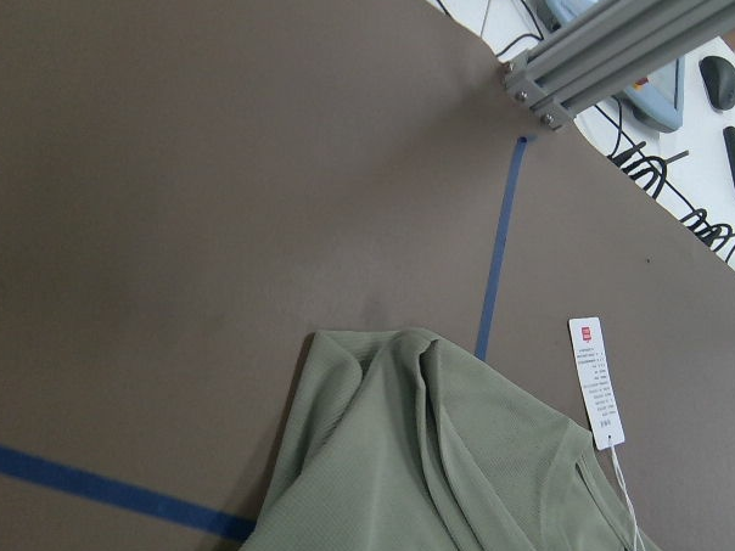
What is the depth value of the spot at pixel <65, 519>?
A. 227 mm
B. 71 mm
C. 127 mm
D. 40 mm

A

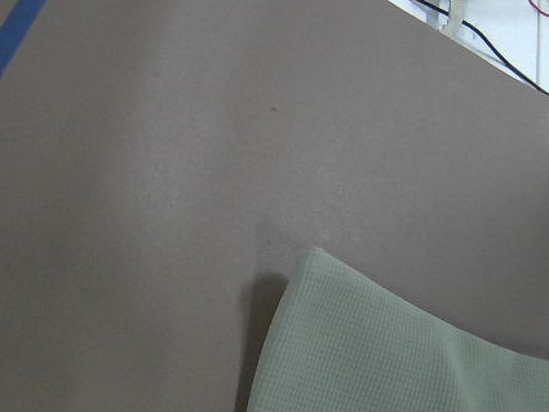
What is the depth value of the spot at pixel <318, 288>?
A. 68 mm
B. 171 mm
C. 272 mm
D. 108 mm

C

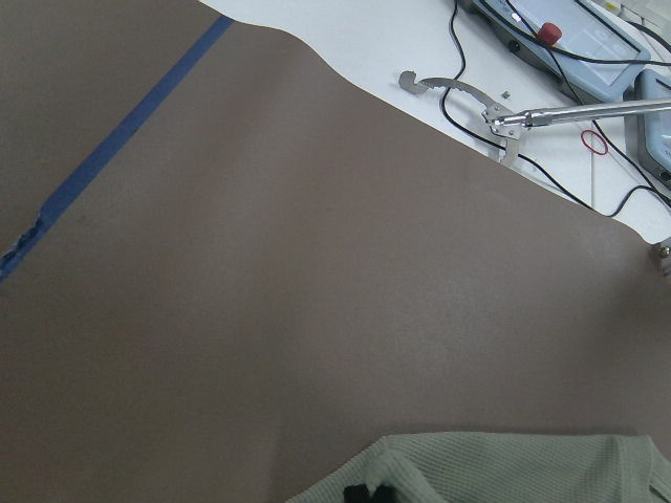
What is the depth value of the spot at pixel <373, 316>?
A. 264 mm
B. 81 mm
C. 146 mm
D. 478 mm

A

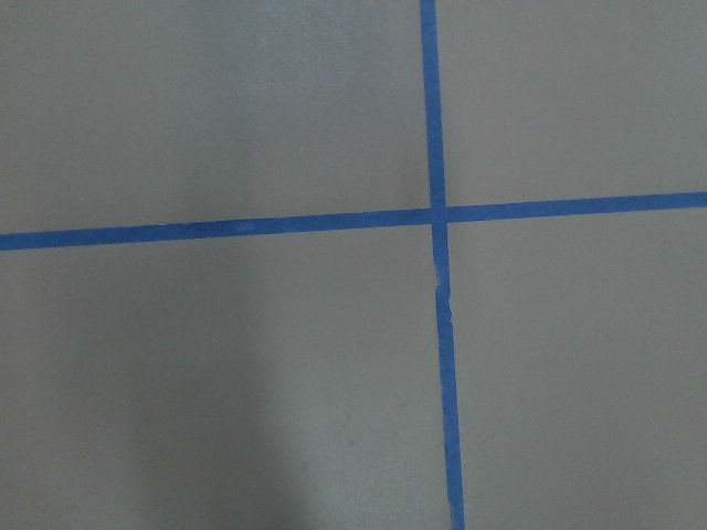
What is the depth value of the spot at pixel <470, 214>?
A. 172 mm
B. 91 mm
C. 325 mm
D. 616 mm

C

